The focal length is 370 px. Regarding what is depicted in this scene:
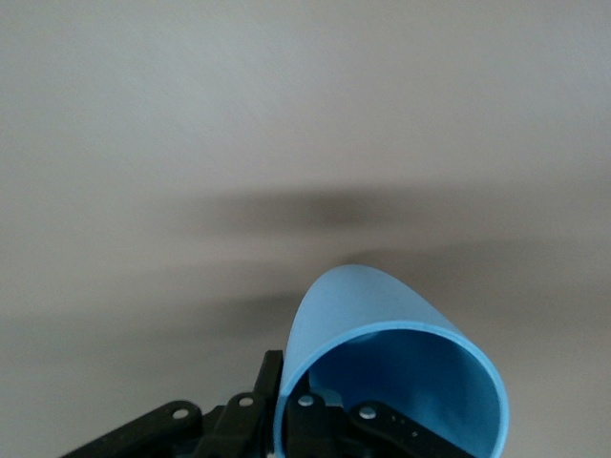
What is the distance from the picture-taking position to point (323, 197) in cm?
26.1

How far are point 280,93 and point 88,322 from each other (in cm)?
21.6

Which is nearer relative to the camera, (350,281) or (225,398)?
(350,281)

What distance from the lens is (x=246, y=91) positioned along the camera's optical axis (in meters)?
0.240

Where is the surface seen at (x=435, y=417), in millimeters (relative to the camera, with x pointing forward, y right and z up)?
(169, 59, -85)

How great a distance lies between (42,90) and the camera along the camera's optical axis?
22.8 centimetres

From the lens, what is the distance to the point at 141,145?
0.243 meters

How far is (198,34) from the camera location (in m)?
0.228

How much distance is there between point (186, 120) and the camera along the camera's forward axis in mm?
242

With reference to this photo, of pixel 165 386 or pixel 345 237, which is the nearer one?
pixel 345 237

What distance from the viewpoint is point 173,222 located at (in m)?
0.258

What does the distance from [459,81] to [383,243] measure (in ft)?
0.402

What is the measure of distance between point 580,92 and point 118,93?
0.310 metres

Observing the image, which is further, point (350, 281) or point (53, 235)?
point (53, 235)

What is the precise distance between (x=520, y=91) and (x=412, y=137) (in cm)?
8.2

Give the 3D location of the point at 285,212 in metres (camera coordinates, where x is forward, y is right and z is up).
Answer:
(0.262, -0.016, 0.015)

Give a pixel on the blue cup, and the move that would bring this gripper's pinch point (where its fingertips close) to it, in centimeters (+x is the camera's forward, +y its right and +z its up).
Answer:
(396, 377), offset (3.9, 5.9, -1.7)

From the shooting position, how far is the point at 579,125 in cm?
26.4
